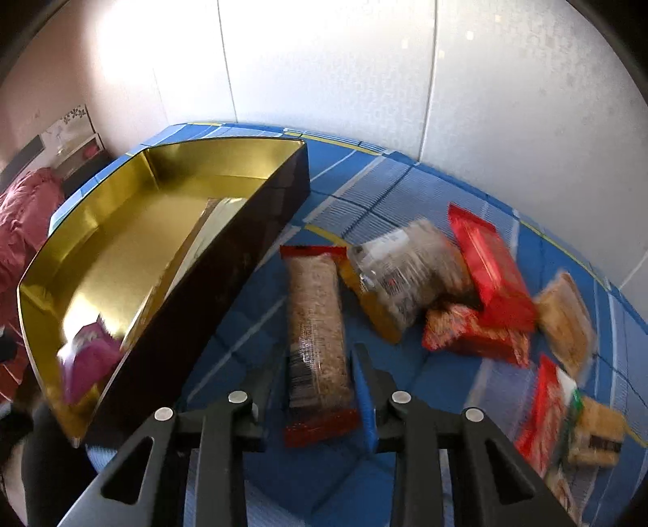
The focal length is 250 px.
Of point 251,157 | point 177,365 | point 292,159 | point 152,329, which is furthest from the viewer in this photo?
point 251,157

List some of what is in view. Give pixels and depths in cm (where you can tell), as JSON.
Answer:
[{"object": "clear bag", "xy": [409, 275]}, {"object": "red pack", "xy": [490, 263], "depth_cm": 14.4}, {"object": "red-brown pack", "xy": [474, 332], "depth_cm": 12.0}]

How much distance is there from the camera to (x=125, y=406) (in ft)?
0.265

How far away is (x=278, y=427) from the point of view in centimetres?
11.2

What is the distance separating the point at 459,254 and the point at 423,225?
4.0 cm

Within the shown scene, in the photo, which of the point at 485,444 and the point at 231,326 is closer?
the point at 485,444

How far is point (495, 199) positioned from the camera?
8.80 inches

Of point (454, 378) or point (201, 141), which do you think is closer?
point (454, 378)

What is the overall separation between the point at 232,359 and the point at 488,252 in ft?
0.623

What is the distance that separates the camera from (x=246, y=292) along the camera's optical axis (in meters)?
0.161

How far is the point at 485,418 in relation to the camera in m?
0.059

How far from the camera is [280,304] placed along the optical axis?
0.510 ft

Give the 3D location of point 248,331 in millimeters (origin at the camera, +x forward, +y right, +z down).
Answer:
(145, -43, 29)

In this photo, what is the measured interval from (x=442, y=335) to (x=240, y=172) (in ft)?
0.834

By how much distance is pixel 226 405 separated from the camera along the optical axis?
2.73 inches

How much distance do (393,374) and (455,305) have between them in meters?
0.055

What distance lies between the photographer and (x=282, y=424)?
112mm

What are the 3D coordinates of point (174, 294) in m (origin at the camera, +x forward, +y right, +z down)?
(0.102, -0.067, 0.005)
